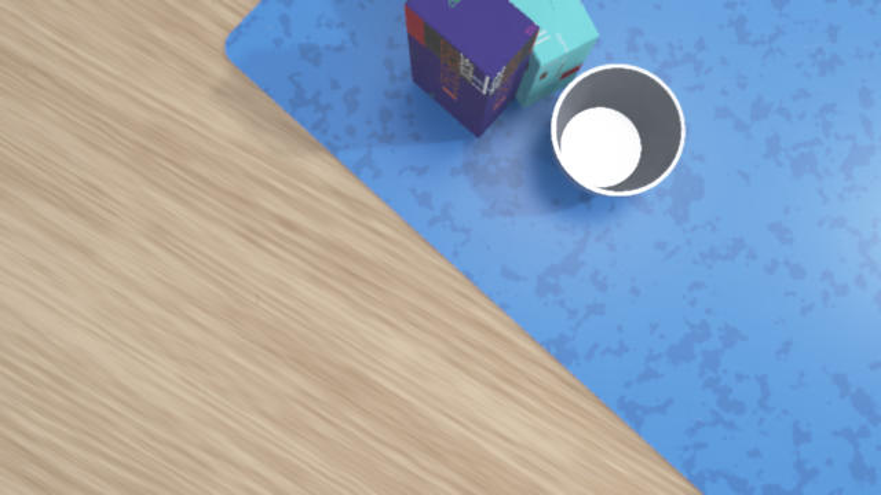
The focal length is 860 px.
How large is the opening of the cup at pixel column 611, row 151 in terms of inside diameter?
About 53 millimeters.
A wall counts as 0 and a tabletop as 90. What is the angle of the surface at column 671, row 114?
About 5 degrees.
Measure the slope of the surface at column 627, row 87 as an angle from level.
About 79 degrees.
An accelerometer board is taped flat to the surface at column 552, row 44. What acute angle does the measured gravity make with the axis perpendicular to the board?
About 0 degrees.
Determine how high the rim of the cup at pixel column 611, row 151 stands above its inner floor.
About 39 millimeters.
